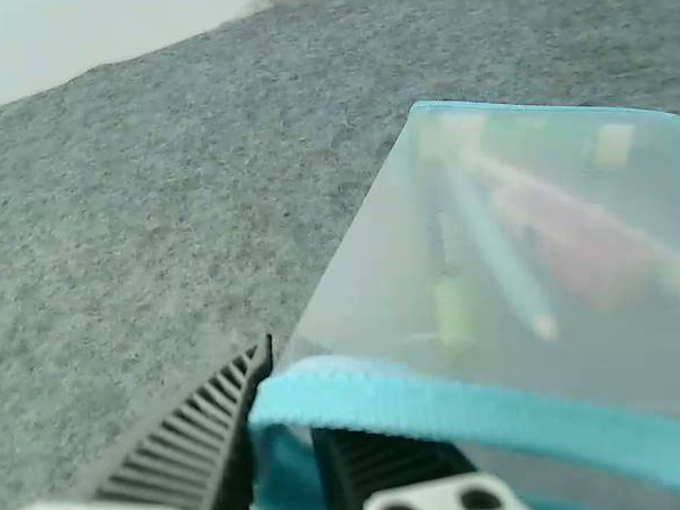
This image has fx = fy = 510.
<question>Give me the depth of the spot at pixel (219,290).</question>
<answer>It's roughly 245 mm from the lens.</answer>
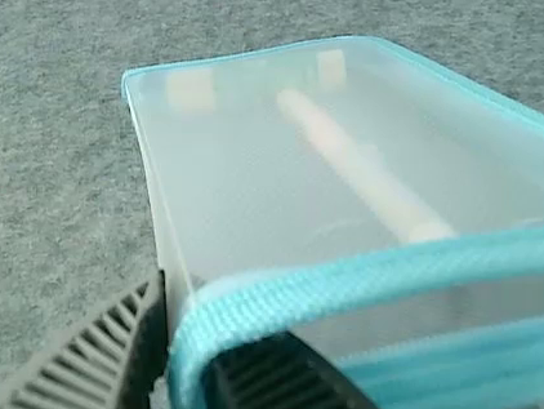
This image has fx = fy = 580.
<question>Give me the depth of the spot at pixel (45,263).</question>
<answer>It's roughly 240 mm from the lens.</answer>
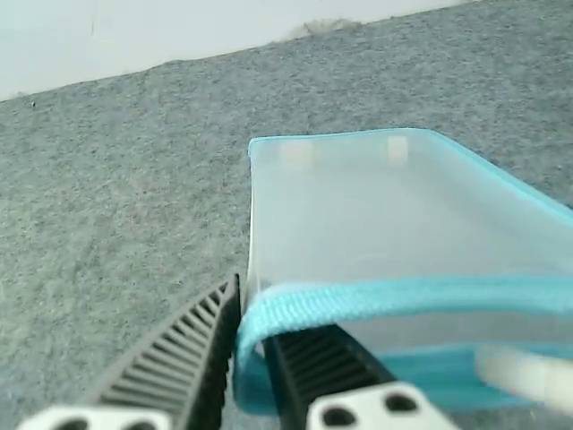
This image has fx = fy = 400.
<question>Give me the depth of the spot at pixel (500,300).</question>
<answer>It's roughly 107 mm from the lens.</answer>
